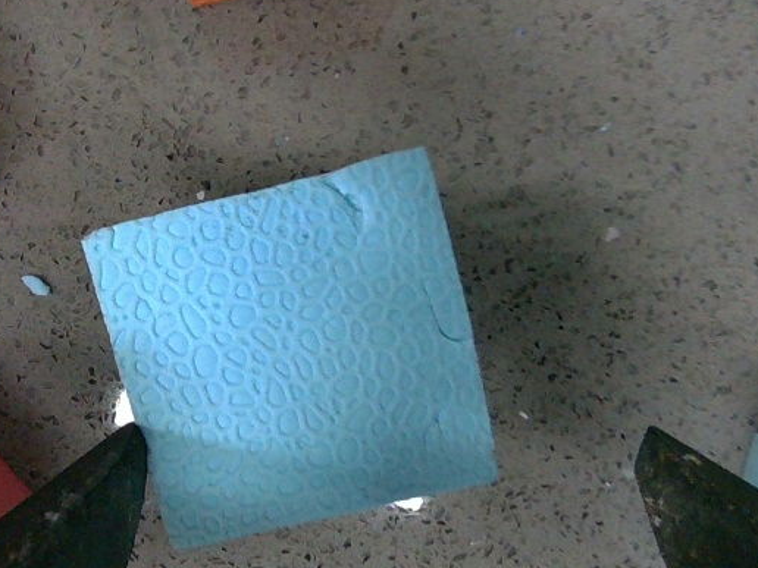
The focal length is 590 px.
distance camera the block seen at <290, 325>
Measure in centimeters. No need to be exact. The block seen at <290, 325> sits about 9 centimeters away.
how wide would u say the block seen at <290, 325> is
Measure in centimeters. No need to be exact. Around 6 centimeters across.
